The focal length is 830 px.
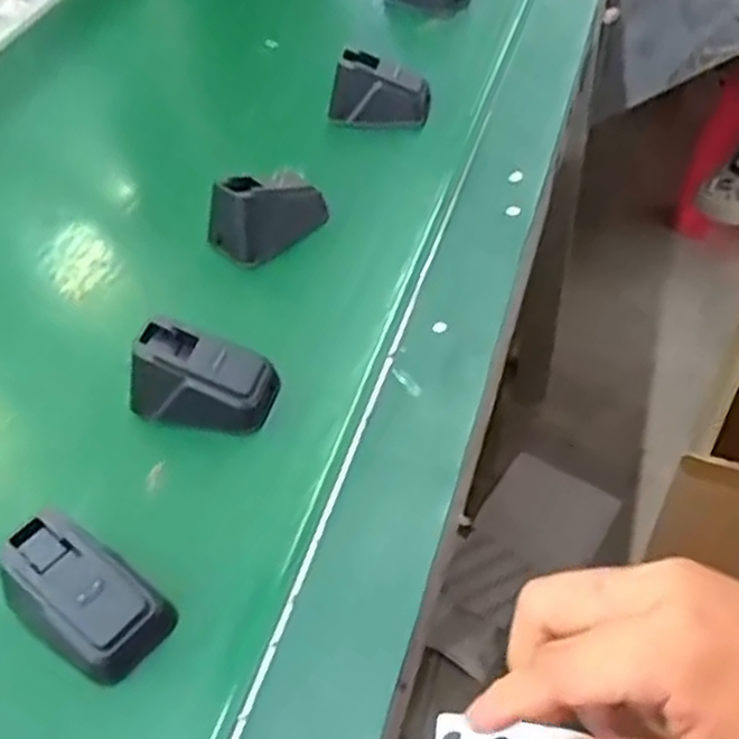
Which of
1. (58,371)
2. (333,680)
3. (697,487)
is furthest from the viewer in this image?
(58,371)

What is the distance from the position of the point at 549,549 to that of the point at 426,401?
0.78 metres

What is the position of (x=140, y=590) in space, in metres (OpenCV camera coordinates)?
(-0.092, 0.089, 0.332)

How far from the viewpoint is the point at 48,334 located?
1269mm

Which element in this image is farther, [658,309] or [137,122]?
[658,309]

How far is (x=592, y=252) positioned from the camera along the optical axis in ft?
4.41

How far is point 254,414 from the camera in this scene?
0.41m

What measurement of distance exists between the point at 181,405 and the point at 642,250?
116.7 centimetres

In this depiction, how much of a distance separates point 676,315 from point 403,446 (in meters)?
1.09

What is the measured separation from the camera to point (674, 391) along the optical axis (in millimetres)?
1270

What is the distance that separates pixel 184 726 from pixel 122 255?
1014 mm

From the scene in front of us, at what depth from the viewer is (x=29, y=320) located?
125.2 centimetres

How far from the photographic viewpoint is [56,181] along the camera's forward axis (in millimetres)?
1182

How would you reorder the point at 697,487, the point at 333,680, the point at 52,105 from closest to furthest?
the point at 333,680
the point at 697,487
the point at 52,105

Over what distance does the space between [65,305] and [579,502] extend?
2.651ft

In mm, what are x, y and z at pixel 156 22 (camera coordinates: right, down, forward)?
(-259, -421, 1057)

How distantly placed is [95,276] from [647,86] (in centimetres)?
81.6

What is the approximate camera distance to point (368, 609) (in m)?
0.34

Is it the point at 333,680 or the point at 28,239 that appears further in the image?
the point at 28,239

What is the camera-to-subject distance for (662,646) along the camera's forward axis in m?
0.23

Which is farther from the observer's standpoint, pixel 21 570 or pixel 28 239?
pixel 28 239

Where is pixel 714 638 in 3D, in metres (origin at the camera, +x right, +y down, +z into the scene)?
(0.101, 0.079, 0.233)

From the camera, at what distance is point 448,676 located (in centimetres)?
101.0
